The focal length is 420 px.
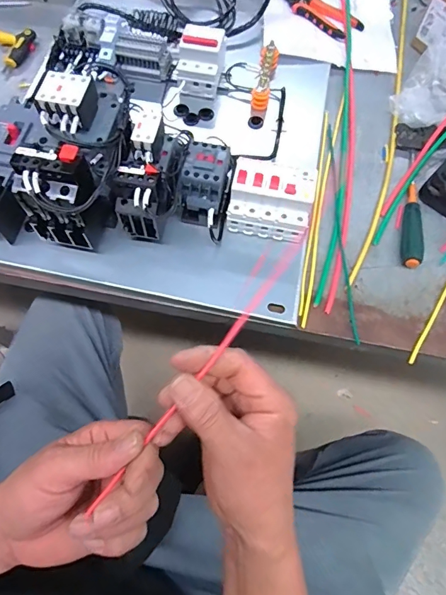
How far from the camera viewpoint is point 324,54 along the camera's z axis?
61.6 centimetres

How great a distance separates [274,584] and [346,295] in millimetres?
298

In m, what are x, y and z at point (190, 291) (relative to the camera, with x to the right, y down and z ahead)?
(-0.038, -0.008, 0.484)

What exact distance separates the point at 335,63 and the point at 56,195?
473 millimetres

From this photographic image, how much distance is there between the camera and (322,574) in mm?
478

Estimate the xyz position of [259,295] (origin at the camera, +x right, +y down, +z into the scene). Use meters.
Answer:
(0.042, -0.004, 0.481)

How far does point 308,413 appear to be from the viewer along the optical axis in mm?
1033

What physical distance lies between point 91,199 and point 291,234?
0.230 m

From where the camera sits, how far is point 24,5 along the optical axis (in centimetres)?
64.9

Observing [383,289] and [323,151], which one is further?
[323,151]

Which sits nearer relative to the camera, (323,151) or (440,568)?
(323,151)

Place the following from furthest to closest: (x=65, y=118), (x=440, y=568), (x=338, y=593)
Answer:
(x=440, y=568)
(x=338, y=593)
(x=65, y=118)

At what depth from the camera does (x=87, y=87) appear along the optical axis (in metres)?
0.388

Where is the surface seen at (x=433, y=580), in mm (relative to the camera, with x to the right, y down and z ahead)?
(441, 590, 940)

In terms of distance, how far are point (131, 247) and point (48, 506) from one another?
0.963 ft

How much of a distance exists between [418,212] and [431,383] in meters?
0.665

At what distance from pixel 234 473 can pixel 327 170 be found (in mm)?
417

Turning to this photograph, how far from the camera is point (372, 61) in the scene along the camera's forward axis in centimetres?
62.4

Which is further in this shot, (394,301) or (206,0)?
(206,0)

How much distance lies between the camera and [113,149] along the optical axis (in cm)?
40.1

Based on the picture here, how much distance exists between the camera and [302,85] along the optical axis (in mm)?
596

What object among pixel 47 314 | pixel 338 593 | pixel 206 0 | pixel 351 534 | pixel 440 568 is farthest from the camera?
pixel 440 568

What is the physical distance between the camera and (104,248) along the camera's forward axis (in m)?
0.492
